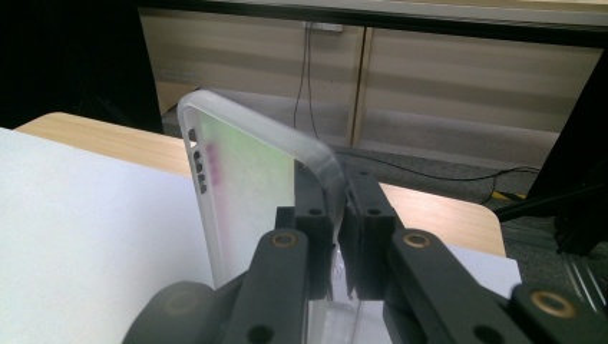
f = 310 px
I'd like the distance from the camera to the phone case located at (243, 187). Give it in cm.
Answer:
15
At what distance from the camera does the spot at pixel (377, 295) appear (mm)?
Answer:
78
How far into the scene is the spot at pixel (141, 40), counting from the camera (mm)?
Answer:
1187
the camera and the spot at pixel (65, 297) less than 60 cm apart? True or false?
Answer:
True.
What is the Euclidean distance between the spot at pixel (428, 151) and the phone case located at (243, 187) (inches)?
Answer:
66
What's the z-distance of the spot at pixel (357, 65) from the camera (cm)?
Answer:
135
